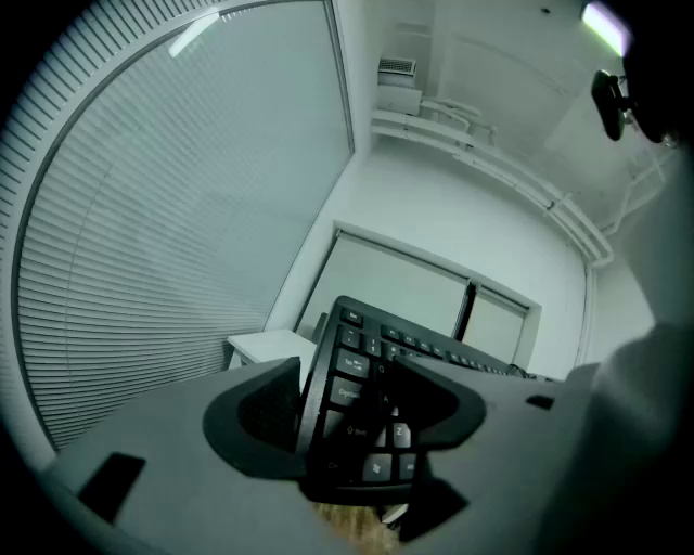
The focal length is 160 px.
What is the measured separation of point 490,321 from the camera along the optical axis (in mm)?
712

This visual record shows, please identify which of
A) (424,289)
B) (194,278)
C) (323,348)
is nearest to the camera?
(323,348)

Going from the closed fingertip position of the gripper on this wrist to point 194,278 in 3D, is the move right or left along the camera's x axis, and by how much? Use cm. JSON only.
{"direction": "left", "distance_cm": 37.7}

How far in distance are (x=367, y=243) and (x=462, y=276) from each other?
1.578ft

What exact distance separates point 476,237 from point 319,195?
689mm

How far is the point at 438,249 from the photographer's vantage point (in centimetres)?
61.3

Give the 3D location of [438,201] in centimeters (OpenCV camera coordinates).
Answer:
(36.8, -30.7, 57.7)

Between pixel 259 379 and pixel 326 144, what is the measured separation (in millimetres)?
668

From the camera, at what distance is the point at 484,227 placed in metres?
0.59

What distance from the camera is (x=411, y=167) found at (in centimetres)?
56.3

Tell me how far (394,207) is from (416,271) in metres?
0.28

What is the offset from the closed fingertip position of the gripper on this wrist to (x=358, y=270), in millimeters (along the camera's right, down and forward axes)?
(36, -80, 544)

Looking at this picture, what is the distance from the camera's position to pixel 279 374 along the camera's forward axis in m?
0.06

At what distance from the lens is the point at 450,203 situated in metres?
0.58

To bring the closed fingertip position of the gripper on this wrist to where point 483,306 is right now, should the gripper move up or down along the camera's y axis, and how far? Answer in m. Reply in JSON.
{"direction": "down", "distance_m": 0.102}

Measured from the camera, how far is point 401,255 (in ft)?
2.11

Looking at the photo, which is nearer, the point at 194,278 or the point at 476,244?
the point at 194,278

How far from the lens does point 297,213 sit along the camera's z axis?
0.56 meters

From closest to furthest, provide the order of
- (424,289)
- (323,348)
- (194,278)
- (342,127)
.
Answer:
1. (323,348)
2. (194,278)
3. (342,127)
4. (424,289)

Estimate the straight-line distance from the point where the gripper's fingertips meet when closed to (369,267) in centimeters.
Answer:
55.5

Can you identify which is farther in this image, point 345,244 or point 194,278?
point 345,244

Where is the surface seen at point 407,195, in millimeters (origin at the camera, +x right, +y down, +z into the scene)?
(231, -316, 575)

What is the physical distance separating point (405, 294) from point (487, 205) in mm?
571

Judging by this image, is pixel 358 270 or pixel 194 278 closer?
pixel 194 278

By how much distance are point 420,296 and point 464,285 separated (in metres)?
0.23

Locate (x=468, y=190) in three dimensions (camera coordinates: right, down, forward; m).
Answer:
(0.532, -0.381, 0.571)

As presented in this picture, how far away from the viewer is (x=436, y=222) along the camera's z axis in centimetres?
59.0
